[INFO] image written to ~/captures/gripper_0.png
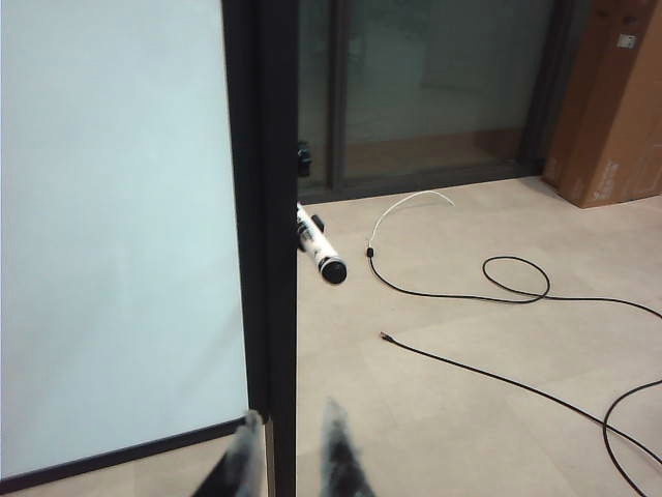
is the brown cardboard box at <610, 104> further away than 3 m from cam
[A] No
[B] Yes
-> A
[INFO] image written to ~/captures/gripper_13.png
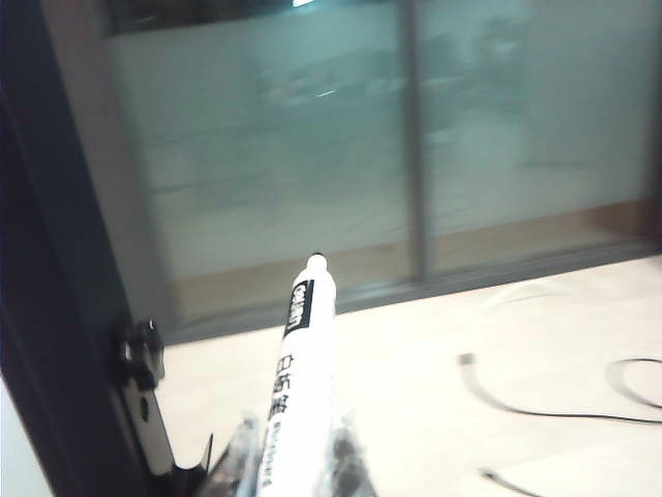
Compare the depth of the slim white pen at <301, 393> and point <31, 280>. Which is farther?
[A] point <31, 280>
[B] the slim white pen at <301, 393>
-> A
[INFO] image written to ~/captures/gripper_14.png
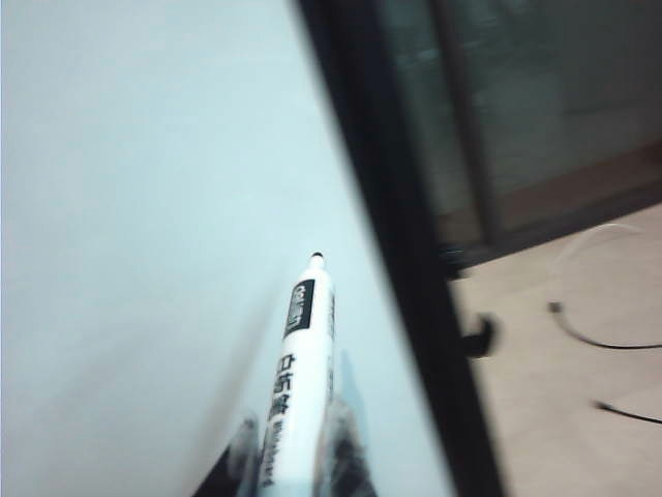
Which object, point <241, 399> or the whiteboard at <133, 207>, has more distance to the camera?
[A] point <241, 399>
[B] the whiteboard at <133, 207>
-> A
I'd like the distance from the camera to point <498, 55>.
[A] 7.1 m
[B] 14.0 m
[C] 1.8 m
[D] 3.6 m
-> C
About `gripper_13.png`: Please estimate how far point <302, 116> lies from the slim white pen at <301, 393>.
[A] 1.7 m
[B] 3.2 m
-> A
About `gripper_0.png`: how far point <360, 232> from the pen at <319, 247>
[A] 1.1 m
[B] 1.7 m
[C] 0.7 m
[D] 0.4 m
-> B
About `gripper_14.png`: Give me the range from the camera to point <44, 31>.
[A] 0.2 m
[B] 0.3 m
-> A
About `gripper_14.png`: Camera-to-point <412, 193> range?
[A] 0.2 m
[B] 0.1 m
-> A
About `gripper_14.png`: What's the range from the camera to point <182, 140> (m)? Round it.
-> 0.2 m
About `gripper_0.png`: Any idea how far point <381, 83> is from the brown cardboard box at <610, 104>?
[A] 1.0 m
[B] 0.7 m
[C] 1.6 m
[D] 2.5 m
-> A
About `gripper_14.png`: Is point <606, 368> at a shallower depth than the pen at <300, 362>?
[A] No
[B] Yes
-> A
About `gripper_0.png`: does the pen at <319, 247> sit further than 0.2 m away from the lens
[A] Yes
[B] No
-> A
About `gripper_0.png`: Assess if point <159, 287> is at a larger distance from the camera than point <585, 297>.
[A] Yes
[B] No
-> B
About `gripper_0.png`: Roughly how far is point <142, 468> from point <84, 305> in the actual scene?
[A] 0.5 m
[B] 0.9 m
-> B
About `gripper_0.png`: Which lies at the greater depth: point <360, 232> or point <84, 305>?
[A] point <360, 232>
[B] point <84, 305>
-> A
